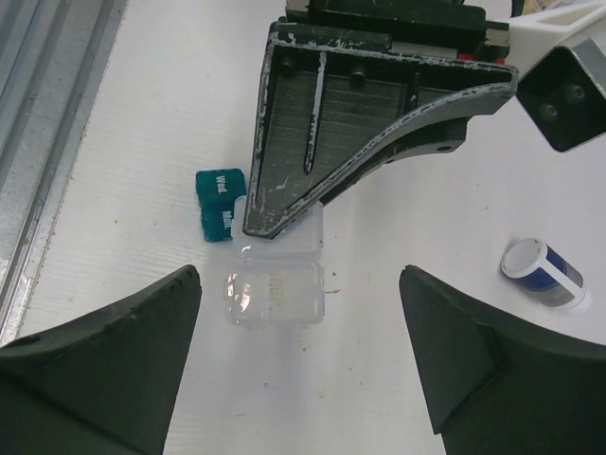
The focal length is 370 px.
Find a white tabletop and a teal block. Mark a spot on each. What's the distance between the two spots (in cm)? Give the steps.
White tabletop: at (143, 114), depth ≈ 31.3 cm
Teal block: at (219, 203), depth ≈ 29.7 cm
Gap in the image plane ≈ 10.4 cm
Depth gap = 31.3 - 29.7 = 1.6 cm
Total distance = √(gap in the image plane² + depth gap²) = √(10.4² + 1.6²) = 10.5 cm
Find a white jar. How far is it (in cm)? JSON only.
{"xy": [542, 273], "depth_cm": 37.2}
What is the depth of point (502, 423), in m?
0.08
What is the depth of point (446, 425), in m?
0.10
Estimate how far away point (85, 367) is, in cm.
7.1
